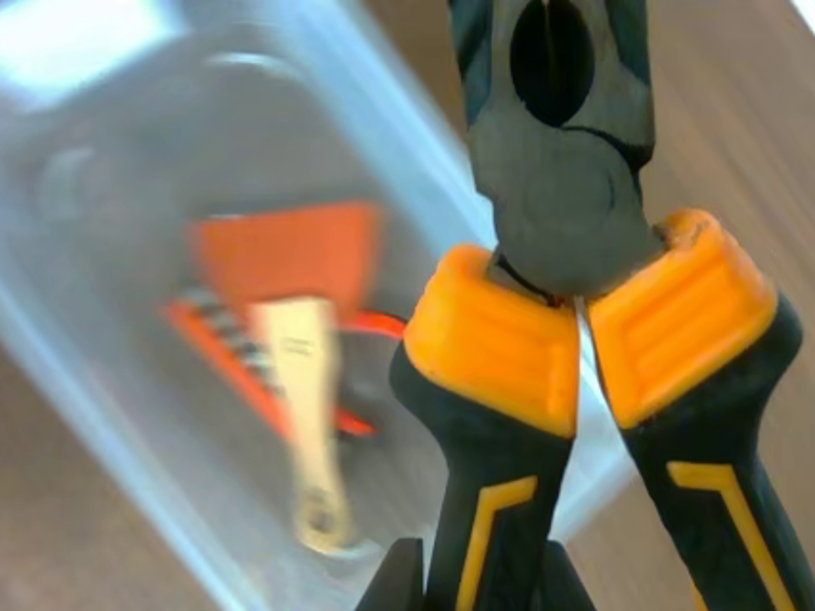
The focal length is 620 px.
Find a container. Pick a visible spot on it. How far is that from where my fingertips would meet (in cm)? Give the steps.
Where the fingertips would meet: pixel (469, 570), depth ~ 9.5 cm
Container: pixel (79, 123), depth ~ 33.9 cm
Forward = object depth - fingertip depth = 33.9 - 9.5 = 24.4 cm
Right of the fingertips ~ -21.5 cm
Down from the fingertips ~ -15.5 cm
Distance = sqrt(forward**2 + right**2 + down**2) = sqrt(24.4**2 + (-21.5)**2 + (-15.5)**2) = 36.0 cm
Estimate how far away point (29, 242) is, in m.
0.33
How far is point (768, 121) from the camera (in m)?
0.42
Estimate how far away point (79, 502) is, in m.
0.33
